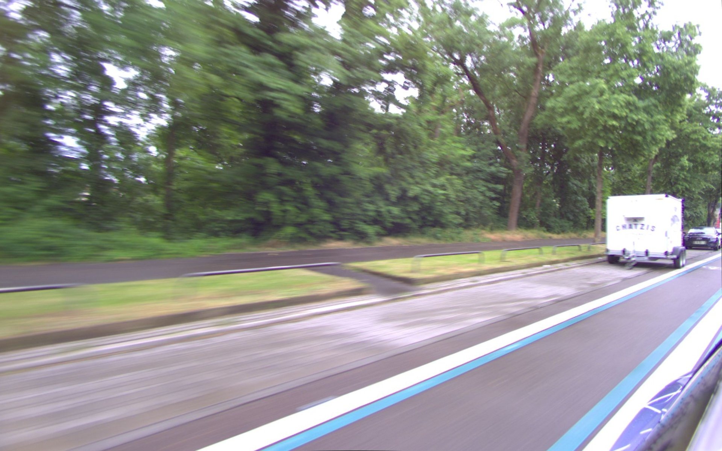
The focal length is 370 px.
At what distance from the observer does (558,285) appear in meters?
9.10

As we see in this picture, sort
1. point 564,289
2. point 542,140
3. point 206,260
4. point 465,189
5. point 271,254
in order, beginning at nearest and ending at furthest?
point 564,289 → point 206,260 → point 271,254 → point 465,189 → point 542,140

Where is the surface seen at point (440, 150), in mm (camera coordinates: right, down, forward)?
(4177, -3352, 18513)

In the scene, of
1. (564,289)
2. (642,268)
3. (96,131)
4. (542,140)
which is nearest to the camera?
(564,289)

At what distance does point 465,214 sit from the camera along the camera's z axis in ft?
68.7

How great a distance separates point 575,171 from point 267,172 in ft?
95.5

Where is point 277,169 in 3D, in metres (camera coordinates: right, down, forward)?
(-2.78, -1.76, 13.16)

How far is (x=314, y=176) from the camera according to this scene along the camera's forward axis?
13.1 metres

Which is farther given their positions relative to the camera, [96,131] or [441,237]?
[96,131]

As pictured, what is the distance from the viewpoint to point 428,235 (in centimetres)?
1824

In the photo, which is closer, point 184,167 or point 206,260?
point 206,260

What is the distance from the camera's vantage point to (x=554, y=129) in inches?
1074

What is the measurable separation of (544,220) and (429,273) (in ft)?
79.0

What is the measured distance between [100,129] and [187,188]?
23.7ft

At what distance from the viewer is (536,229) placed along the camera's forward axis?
2623cm

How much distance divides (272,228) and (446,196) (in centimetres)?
970

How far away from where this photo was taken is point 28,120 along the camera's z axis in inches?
605

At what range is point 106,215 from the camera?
20.2m

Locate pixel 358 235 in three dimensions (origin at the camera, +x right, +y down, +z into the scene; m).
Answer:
(0.08, 0.59, 15.46)

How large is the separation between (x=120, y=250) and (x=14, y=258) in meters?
2.02

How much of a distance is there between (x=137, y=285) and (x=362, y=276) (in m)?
4.72

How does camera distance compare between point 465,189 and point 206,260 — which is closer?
point 206,260

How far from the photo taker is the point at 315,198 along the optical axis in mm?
14673
